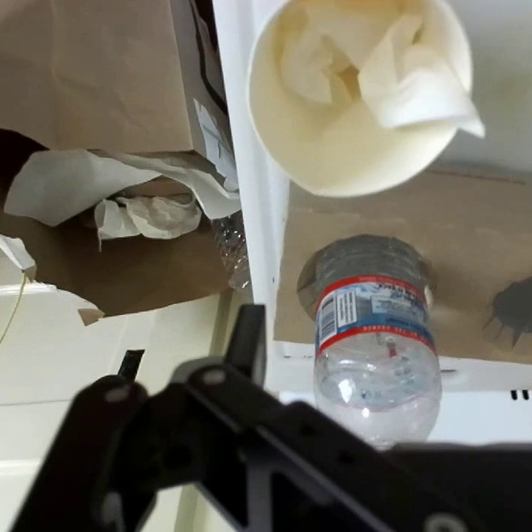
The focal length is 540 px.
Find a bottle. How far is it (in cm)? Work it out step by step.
Location: (377, 372)
Edge pixels: (315, 341), (433, 341)
Span in the image = 433 - 315 = 118 px
Physical span: about 5.7 cm
Distance from the camera = focal length * physical span / span in the image = 540 * 5.7 / 118 = 26.1 cm
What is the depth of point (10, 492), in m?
0.708
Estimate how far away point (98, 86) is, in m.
0.470
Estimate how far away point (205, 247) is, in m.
0.712
